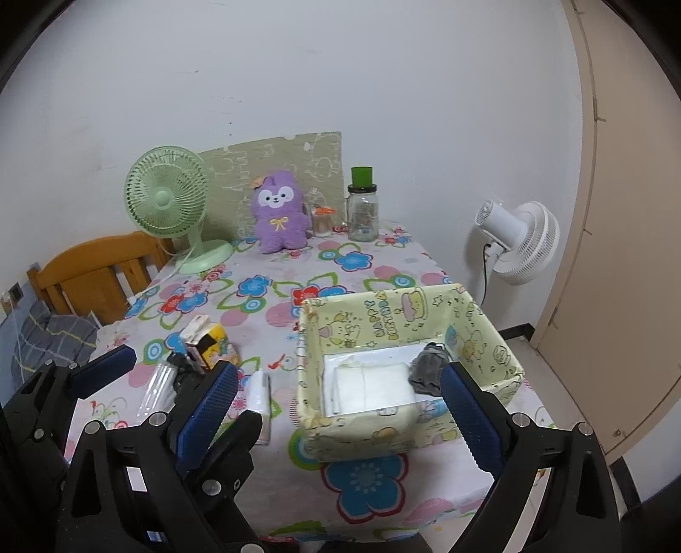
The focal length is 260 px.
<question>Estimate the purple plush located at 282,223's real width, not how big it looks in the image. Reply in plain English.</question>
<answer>About 12.5 centimeters.</answer>
